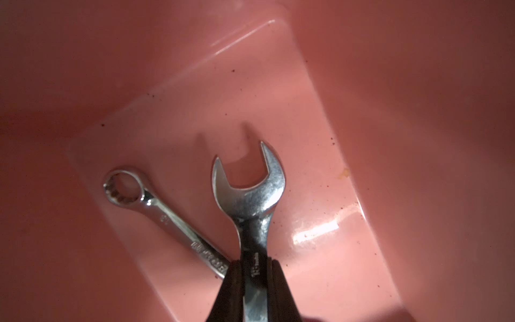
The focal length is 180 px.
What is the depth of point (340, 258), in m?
0.106
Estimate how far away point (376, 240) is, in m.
0.104
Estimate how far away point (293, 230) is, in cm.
10.4
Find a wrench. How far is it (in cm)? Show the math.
Location: (145, 202)
Edges: (107, 174), (215, 248)
Size in the image = √((215 - 107)² + (248 - 174)²) = 131 px
Actual size ≈ 6.9 cm
Depth = focal length × actual size / size in the image = 180 × 6.9 / 131 = 9.5 cm
